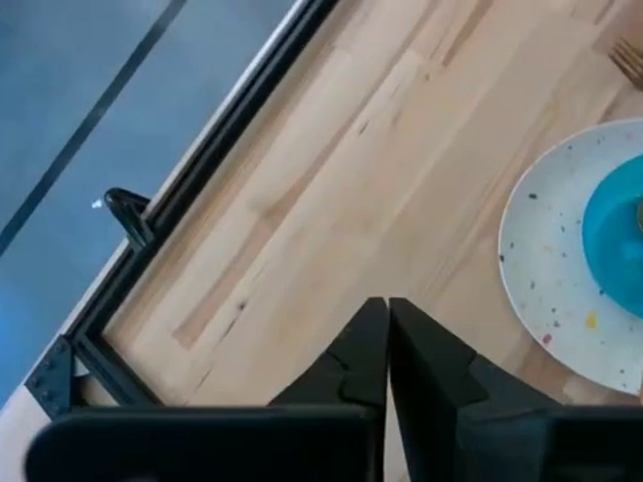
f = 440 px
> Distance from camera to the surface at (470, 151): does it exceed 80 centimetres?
No
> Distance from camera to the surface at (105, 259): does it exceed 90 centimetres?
Yes
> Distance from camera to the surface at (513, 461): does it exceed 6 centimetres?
No
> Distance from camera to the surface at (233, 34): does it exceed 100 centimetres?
Yes
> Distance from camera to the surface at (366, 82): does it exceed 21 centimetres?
Yes
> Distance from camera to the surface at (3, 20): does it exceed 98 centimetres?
Yes
